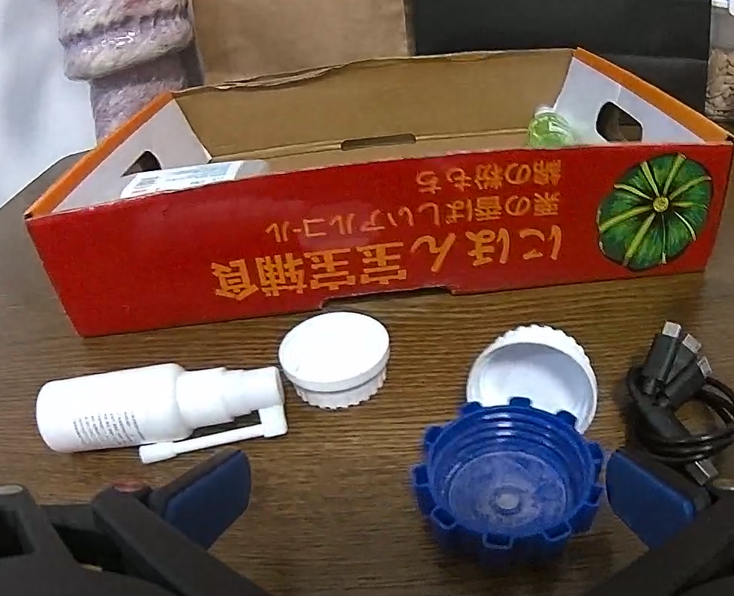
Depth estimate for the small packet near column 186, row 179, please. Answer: about 23.6 cm
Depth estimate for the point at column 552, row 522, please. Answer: about 13.5 cm
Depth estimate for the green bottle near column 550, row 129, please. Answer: about 33.7 cm
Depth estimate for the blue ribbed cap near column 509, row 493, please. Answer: about 14.8 cm
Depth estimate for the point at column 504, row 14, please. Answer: about 40.4 cm
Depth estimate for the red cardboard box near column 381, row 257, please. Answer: about 23.7 cm
